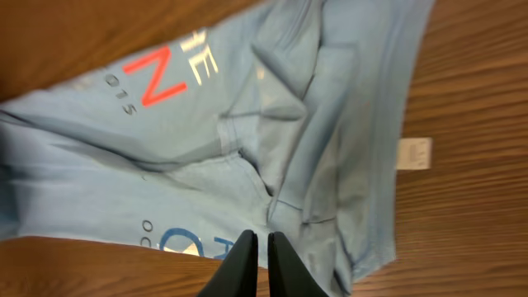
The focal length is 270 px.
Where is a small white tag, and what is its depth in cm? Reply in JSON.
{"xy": [415, 147], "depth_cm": 21.5}
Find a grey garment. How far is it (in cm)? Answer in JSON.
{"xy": [259, 152], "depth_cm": 23.0}
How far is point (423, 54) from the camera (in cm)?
19.7
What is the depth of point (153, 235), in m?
0.314
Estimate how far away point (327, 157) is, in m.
0.230
